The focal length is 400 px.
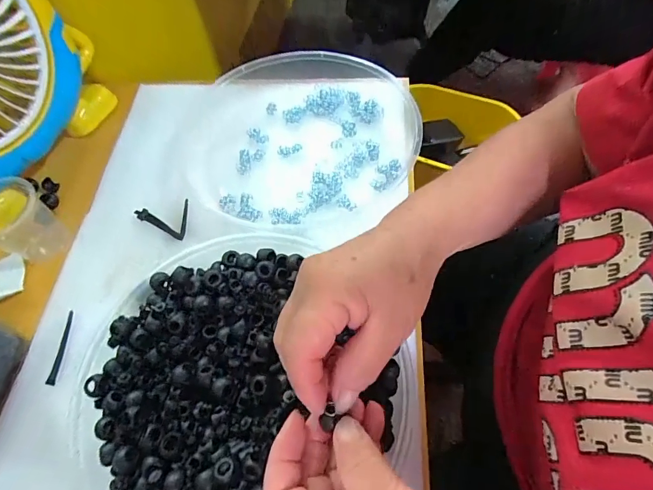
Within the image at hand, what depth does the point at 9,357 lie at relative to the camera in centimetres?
33.8

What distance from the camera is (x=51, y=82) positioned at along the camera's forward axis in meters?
0.450

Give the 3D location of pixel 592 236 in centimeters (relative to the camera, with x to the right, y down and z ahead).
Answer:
(15.5, -0.5, 23.3)

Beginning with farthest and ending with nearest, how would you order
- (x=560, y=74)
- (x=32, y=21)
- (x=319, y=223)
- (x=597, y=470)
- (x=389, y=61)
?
(x=560, y=74) > (x=389, y=61) > (x=32, y=21) > (x=319, y=223) > (x=597, y=470)

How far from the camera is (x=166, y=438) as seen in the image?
26.6cm

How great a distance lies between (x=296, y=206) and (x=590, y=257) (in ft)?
0.800

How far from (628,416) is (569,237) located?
0.104m

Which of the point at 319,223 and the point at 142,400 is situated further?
the point at 319,223

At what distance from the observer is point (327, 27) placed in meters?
1.020

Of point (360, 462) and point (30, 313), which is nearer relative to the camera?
point (360, 462)

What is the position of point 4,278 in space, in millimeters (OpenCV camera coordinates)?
(-327, 34, 401)

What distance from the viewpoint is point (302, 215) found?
0.381m

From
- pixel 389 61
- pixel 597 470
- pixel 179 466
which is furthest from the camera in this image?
pixel 389 61

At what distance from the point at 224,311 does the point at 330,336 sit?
0.139m

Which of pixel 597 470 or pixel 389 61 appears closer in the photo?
pixel 597 470

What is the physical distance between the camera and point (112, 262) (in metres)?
0.382

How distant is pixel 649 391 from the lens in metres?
0.184

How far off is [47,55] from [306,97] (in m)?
0.288

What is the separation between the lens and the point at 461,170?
27.9 centimetres

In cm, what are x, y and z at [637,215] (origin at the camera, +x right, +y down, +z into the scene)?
(16.4, -1.6, 21.1)

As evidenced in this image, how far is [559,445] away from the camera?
214mm

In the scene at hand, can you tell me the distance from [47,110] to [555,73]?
5.072 feet

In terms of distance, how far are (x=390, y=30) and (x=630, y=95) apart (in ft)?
3.038
